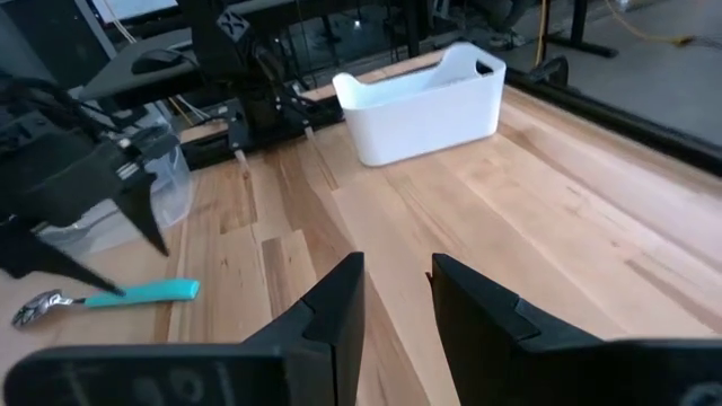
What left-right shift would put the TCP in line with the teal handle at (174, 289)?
left by 18.9cm
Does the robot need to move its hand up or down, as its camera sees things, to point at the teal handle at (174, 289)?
down
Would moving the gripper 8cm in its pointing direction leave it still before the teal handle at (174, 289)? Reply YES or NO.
YES
